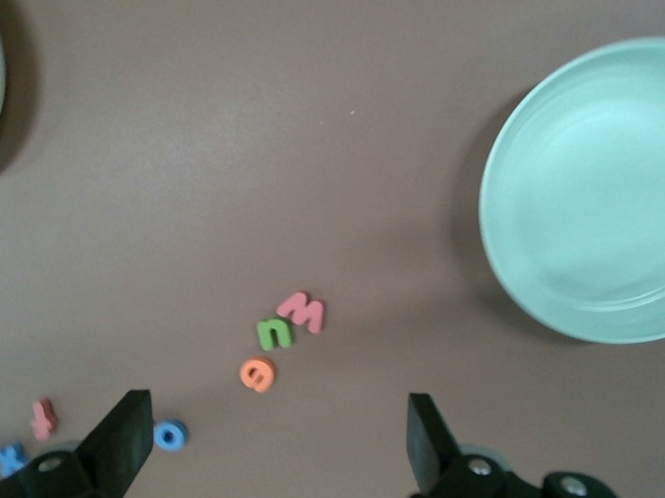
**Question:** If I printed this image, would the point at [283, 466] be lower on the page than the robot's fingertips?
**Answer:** yes

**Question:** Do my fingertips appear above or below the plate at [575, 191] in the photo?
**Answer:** below

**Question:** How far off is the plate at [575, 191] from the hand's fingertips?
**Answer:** ~262 millimeters

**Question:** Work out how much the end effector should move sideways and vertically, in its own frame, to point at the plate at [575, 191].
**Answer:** right: 199 millimeters, then up: 80 millimeters

